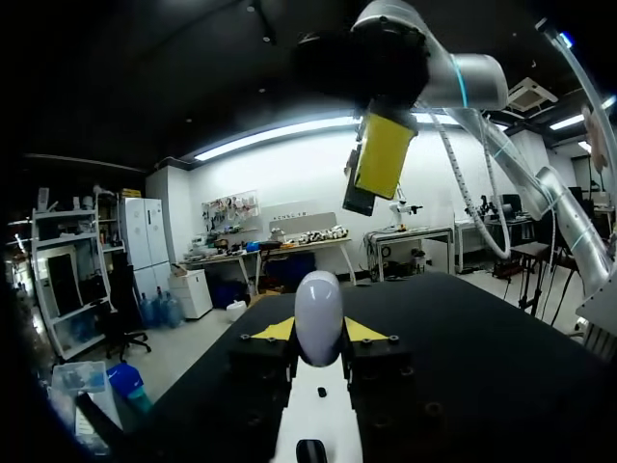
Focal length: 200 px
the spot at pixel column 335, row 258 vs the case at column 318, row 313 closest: the case at column 318, row 313
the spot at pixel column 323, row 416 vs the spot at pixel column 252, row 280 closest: the spot at pixel column 323, row 416
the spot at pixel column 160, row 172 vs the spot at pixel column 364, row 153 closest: the spot at pixel column 364, row 153
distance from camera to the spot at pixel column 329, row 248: 10 feet
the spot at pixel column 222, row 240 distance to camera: 11 feet
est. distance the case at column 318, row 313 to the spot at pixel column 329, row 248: 10 feet
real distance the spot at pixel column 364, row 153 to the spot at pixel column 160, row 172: 14 feet
